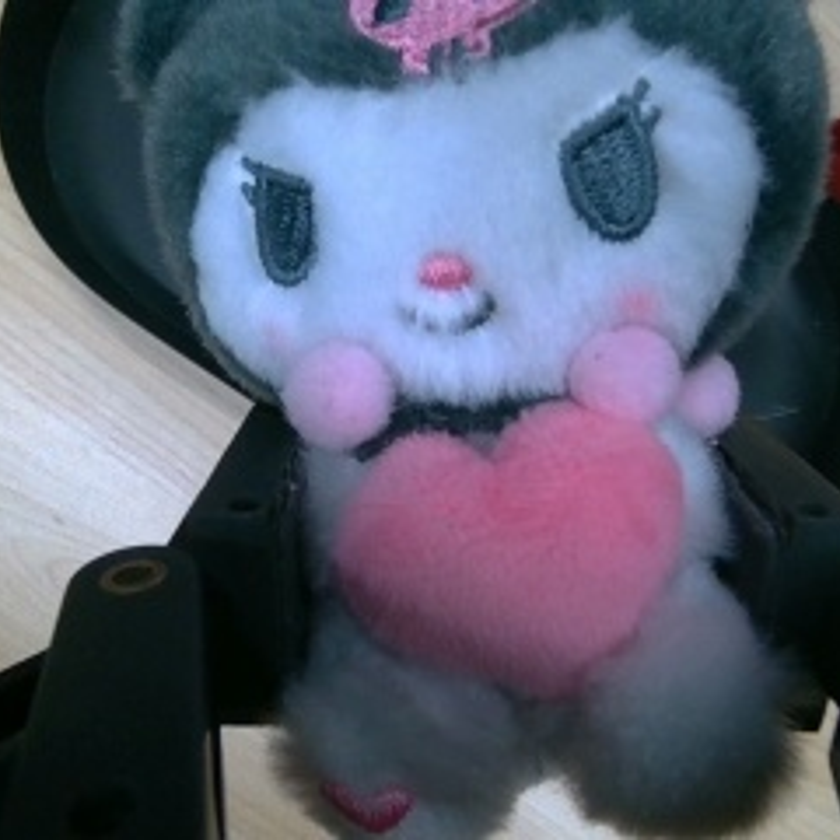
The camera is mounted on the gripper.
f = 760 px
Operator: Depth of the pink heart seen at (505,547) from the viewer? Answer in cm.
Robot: Maybe 7.2 cm.
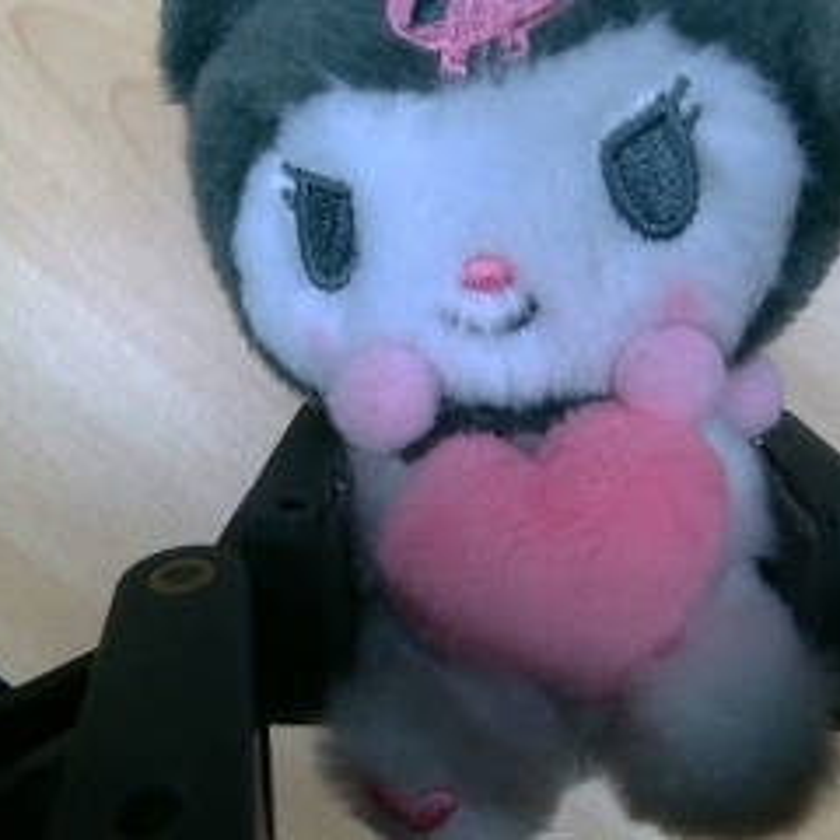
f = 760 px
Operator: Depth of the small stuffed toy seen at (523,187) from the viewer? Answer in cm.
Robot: Maybe 7.1 cm.
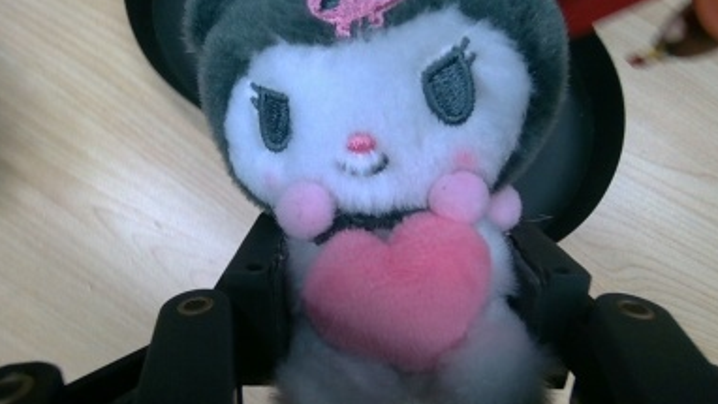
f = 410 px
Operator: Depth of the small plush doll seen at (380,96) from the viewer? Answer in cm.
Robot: Maybe 7.2 cm.
